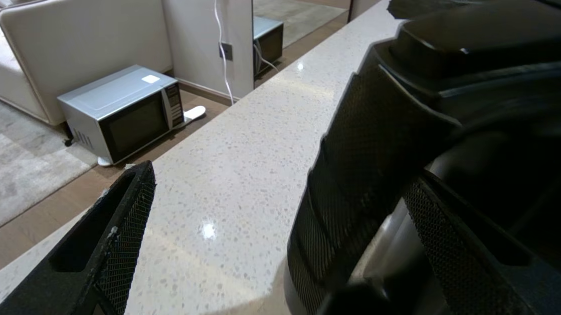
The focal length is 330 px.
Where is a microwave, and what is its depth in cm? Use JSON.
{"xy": [123, 110], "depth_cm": 141.0}
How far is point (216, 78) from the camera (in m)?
1.830
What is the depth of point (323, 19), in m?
2.906
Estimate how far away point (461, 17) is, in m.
0.074
